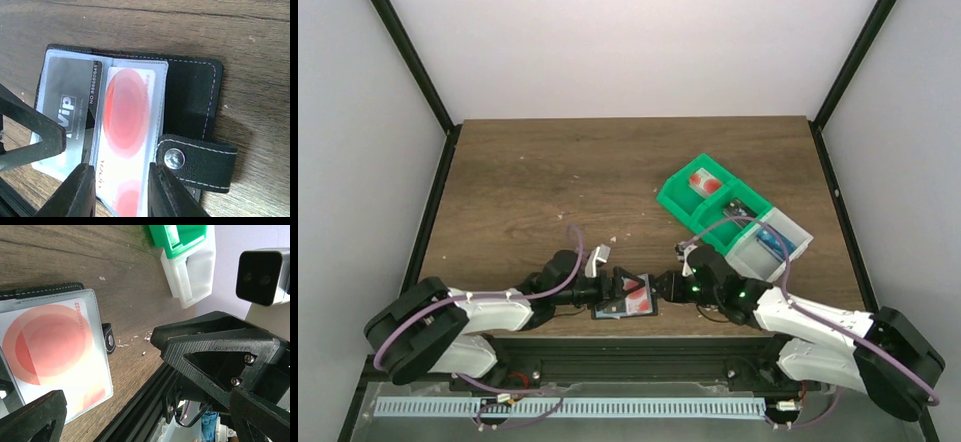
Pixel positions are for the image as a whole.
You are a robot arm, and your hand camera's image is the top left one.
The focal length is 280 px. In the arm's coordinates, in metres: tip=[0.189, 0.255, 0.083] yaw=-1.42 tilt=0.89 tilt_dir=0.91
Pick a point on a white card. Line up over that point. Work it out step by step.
White card: at (129, 116)
Spot straight below the gripper: (184, 166)
Gap right in the picture ≈ -0.033 m
Gap up in the picture ≈ 0.023 m
Picture right, in the arm's axes = (cos(yaw), sin(yaw)) = (cos(-1.42), sin(-1.42)) = (0.150, -0.989)
Picture up, in the arm's axes = (-sin(yaw), cos(yaw)) = (0.989, 0.150)
Move = gap right × picture right + gap up × picture up = -0.033 × (0.150, -0.989) + 0.023 × (0.989, 0.150) = (0.018, 0.036) m
Target = tip + move = (0.189, 0.255) + (0.018, 0.036) = (0.207, 0.291) m
Distance to move = √(0.018² + 0.036²) = 0.040 m
Lined up before moving (within 0.02 m)? 0.040 ≥ 0.02, so no
